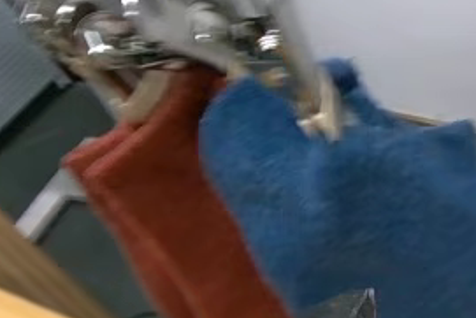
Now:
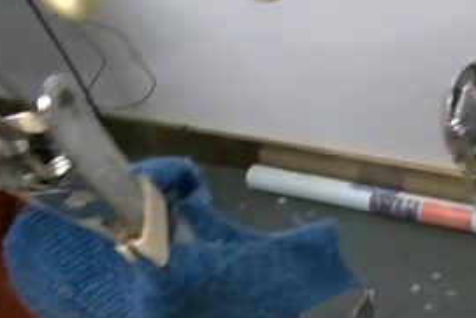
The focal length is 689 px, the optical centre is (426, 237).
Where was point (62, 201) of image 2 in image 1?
[264, 72]
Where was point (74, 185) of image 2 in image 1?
[275, 60]
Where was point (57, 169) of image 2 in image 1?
[264, 45]
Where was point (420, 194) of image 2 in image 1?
out of view
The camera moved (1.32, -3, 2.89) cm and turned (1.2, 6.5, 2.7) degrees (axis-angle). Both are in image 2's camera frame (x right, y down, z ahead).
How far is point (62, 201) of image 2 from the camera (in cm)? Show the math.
Same point in image 1: (264, 72)
Lens distortion: too large to triangulate
Estimated depth ≈ 15.1 cm
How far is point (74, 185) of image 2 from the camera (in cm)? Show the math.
Same point in image 1: (275, 60)
Lens distortion: small
Without the rotation = (275, 60) rotated by (-1.2, -6.5, -2.7) degrees = (183, 79)
Shift in x = 183 - 74 = 109 px
Pixels from centre = 183 - 426 = -243 px
Depth = (focal length · move right - pixels from centre · move ahead) / shift = (689 · 1.32 - (-243) · 2.89) / 109 = (909.48 - (-702.27)) / 109 = 1611.75 / 109 = 14.8 cm
